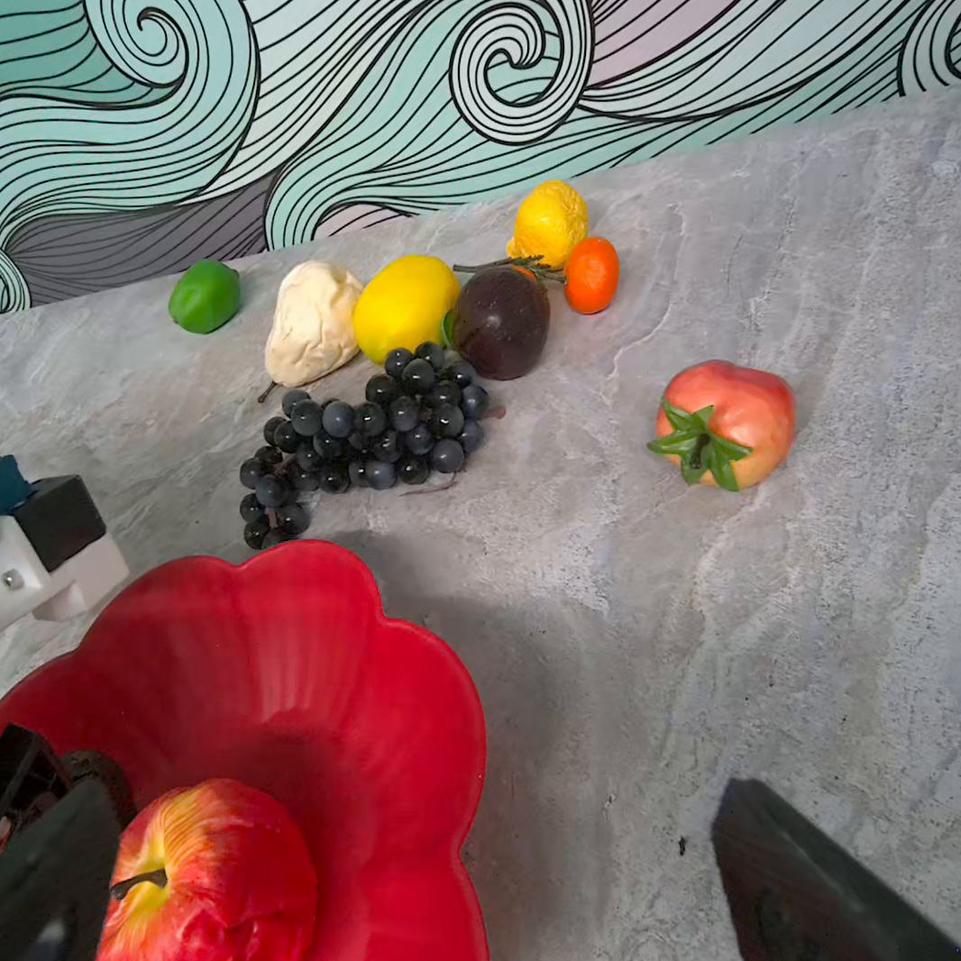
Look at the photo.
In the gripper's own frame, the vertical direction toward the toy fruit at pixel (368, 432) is down.
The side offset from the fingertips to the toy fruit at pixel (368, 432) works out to 2 cm left.
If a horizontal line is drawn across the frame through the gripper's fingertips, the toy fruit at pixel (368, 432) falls above it.
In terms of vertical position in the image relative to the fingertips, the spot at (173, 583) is further up.
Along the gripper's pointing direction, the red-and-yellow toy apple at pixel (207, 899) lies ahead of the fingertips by 6 cm.
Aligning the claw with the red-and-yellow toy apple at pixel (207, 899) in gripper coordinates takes 7 cm left and 12 cm down.
